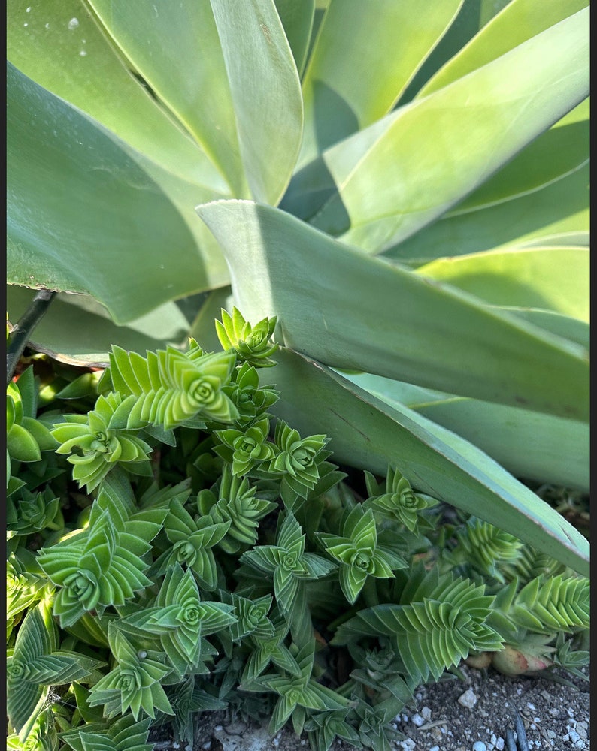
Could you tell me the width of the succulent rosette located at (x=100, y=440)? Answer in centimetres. 5.5 centimetres.
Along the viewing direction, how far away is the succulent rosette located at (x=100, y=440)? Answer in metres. 0.496 metres.
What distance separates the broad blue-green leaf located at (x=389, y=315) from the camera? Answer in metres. 0.460 metres.
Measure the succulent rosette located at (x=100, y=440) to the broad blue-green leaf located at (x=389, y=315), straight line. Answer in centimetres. 19.1 centimetres.
